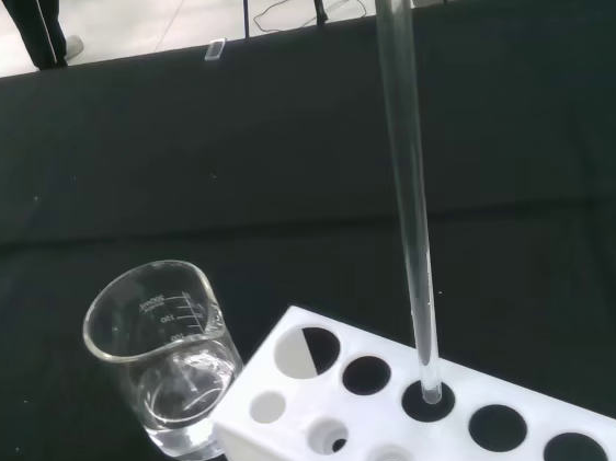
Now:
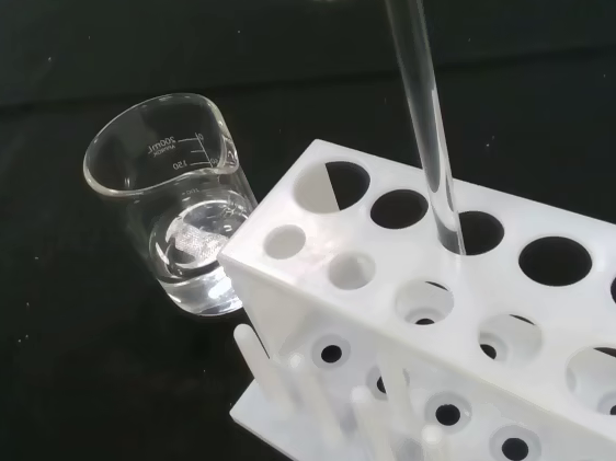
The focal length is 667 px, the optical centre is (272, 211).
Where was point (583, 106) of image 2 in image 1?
[520, 260]
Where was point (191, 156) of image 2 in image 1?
[178, 310]
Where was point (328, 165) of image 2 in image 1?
[304, 330]
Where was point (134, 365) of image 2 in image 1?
out of view
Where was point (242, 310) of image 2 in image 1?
[224, 457]
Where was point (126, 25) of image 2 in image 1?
[109, 168]
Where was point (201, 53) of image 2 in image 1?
[179, 197]
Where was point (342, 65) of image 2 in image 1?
[309, 213]
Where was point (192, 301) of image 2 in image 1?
[175, 446]
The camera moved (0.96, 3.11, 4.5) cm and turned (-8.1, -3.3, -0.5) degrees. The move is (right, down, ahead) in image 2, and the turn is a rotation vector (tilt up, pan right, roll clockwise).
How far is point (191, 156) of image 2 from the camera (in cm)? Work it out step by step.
In image 1: (178, 310)
Lens distortion: small
Without the rotation = (178, 310) rotated by (8.1, 3.3, 0.5) degrees = (217, 214)
Disparity in y = 214 − 156 = 58 px
Pixels from centre = 214 − 211 = 3 px
Depth = (focal length × move down − pixels from centre × move ahead) ÷ disparity = (667 × 3.11 − 3 × 4.5) ÷ 58 = (2074.37 − 13.5) ÷ 58 = 2060.87 ÷ 58 = 35.5 cm
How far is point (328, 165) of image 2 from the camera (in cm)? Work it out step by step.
In image 1: (304, 330)
Lens distortion: small
Without the rotation = (304, 330) rotated by (8.1, 3.3, 0.5) degrees = (341, 235)
Disparity in y = 235 − 165 = 70 px
Pixels from centre = 235 − 211 = 24 px
Depth = (focal length × move down − pixels from centre × move ahead) ÷ disparity = (667 × 3.11 − 24 × 4.5) ÷ 70 = (2074.37 − 108) ÷ 70 = 1966.37 ÷ 70 = 28.1 cm
